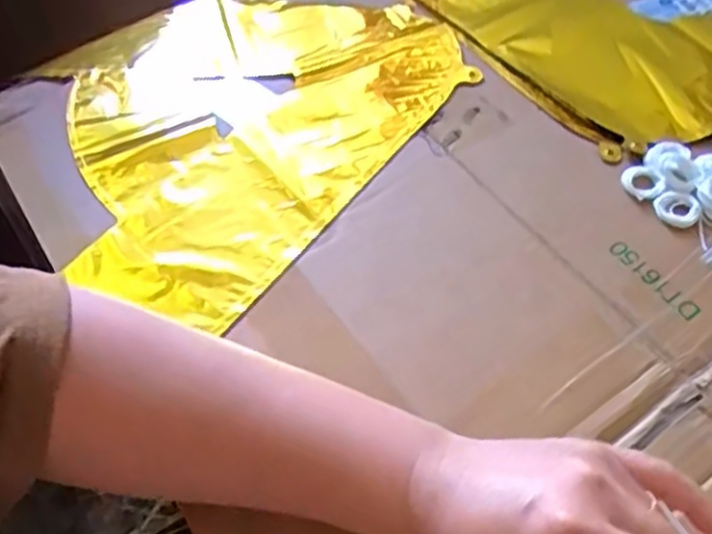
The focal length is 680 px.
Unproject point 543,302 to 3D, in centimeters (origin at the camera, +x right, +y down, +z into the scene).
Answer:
(10.8, 2.1, 38.6)

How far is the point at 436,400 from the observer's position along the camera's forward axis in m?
0.350

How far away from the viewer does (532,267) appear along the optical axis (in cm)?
40.3

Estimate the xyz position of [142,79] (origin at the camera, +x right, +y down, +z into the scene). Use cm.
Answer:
(-16.1, -14.2, 52.9)

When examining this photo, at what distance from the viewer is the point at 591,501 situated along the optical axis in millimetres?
230

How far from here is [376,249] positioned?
0.416 m

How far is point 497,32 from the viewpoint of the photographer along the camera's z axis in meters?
0.546

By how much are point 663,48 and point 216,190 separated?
1.207 feet

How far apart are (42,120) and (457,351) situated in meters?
0.358

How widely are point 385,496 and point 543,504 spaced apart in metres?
0.063

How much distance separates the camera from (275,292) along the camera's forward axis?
1.328 ft

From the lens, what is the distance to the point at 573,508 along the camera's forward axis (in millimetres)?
227

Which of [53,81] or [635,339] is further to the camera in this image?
[53,81]

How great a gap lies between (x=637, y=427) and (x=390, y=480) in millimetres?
150

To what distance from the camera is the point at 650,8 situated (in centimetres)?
56.5

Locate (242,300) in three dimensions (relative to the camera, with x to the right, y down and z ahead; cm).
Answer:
(-6.5, 2.0, 40.2)

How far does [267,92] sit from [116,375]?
30.0 centimetres

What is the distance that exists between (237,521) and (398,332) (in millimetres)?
127

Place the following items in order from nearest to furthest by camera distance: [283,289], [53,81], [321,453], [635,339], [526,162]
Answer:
1. [321,453]
2. [635,339]
3. [283,289]
4. [526,162]
5. [53,81]

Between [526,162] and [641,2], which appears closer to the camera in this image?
[526,162]

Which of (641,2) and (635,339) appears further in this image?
(641,2)

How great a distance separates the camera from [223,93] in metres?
0.521

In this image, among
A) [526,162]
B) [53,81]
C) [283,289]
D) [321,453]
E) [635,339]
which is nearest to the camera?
[321,453]
